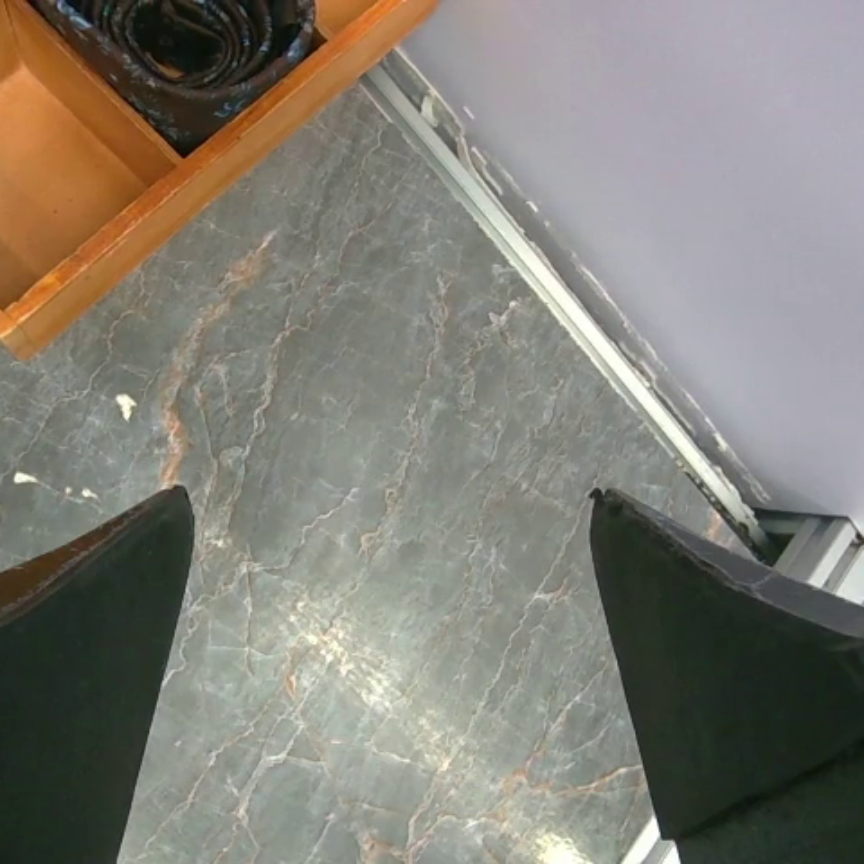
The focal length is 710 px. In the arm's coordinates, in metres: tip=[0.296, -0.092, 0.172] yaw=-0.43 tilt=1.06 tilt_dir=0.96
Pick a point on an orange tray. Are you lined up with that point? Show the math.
Orange tray: at (209, 182)
Where the gripper would land, going straight down: (274, 524)
Offset right in the picture ≈ -0.034 m
Offset up in the picture ≈ 0.136 m
Picture right, in the arm's axes = (cos(yaw), sin(yaw)) = (cos(-0.43), sin(-0.43)) = (0.909, -0.417)
Picture up, in the arm's axes = (-sin(yaw), cos(yaw)) = (0.417, 0.909)
Move = offset right · picture right + offset up · picture up = -0.034 · (0.909, -0.417) + 0.136 · (0.417, 0.909) = (0.026, 0.138) m
New position = tip + move = (0.296, -0.092) + (0.026, 0.138) = (0.322, 0.046) m
Length of the move = √(0.026² + 0.138²) = 0.140 m
Lined up (within 0.02 m)? 0.140 ≥ 0.02, so no
